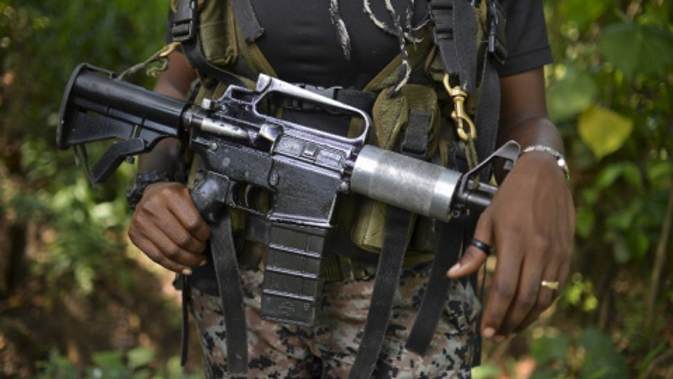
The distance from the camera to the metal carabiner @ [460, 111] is 1.65 m.
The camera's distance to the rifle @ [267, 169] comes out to 1.71 m.
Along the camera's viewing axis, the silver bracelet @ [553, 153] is 1.60 m out.
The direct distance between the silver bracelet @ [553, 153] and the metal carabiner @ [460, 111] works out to 0.14 m.
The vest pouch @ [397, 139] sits 1.70 m from the camera.
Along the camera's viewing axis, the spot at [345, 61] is 1.72 m out.
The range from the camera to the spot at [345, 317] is 1.79 m.
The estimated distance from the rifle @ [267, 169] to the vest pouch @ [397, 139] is 0.19 m.
